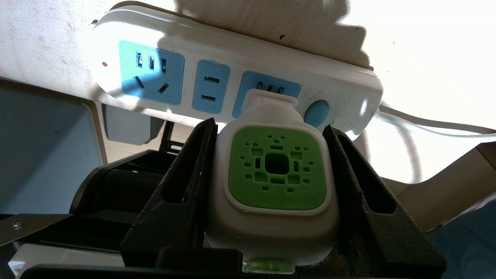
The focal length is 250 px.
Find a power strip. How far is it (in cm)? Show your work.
Location: (179, 67)
Edge pixels: (88, 43), (373, 114)
Size in the image = sqrt((373 - 88)^2 + (114 - 43)^2) = 294 px
Actual size ≈ 17.0 cm
Distance from the camera = focal length * actual size / size in the image = 250 * 17.0 / 294 = 14.5 cm
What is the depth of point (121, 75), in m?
0.14
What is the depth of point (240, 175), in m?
0.08
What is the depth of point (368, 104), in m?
0.15
